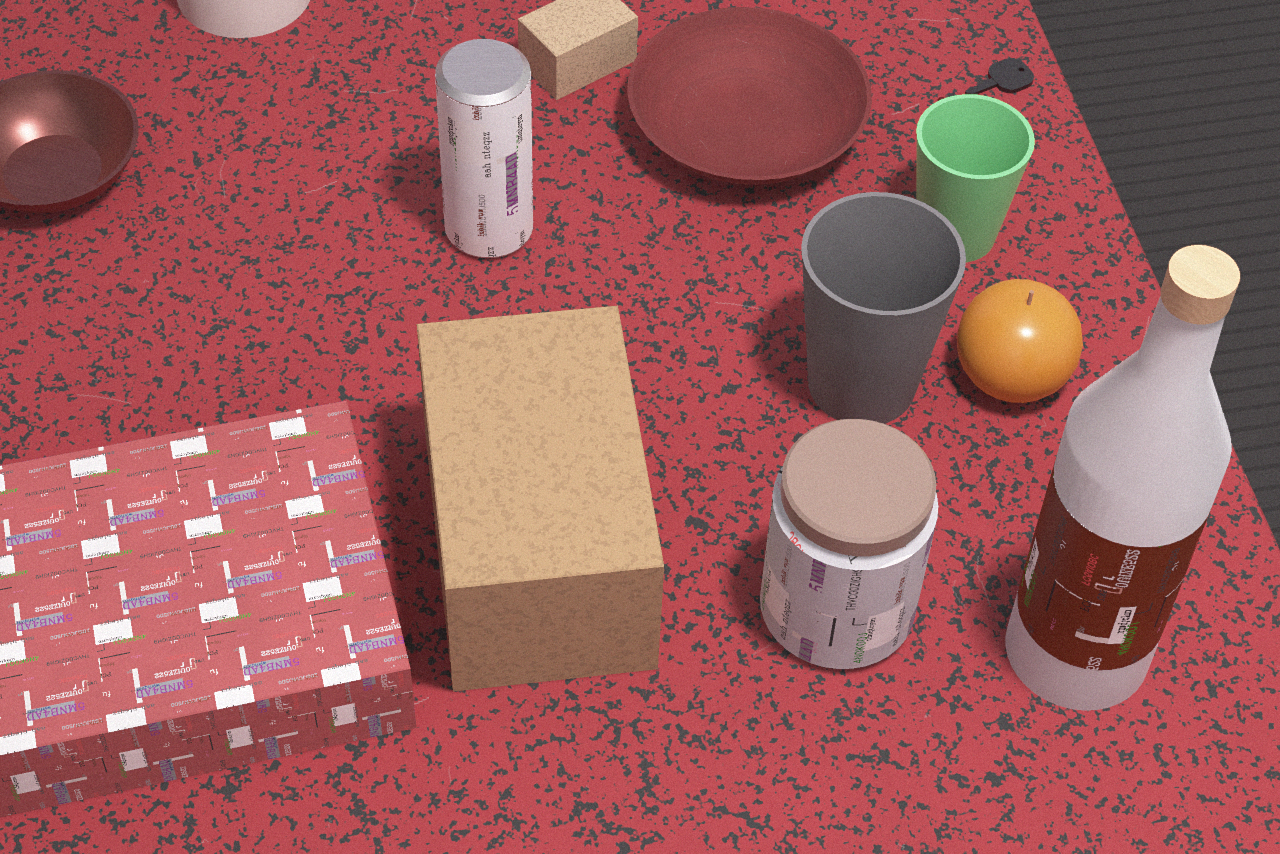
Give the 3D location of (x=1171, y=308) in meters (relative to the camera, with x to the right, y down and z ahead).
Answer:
(0.226, -0.050, 0.972)

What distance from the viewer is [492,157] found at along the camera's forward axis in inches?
50.69

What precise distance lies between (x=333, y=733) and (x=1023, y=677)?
0.357 meters

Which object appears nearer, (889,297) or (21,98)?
(889,297)

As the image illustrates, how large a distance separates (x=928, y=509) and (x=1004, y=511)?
6.16 inches

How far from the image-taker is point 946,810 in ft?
3.757

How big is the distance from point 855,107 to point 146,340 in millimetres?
453

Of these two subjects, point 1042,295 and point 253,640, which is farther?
point 1042,295

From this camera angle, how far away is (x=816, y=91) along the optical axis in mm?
1438

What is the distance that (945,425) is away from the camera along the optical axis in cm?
129.3

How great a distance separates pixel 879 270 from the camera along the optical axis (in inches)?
50.50

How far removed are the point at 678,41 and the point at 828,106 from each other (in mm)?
103

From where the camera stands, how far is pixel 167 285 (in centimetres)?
134.1

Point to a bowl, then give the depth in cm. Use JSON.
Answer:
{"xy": [61, 139], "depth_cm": 140.5}

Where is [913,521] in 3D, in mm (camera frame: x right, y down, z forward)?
(133, 46, 1107)

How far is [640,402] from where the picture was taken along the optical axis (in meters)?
1.297

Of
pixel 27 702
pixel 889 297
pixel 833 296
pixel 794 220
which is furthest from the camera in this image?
pixel 794 220

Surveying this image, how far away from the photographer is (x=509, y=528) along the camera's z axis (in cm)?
112.4
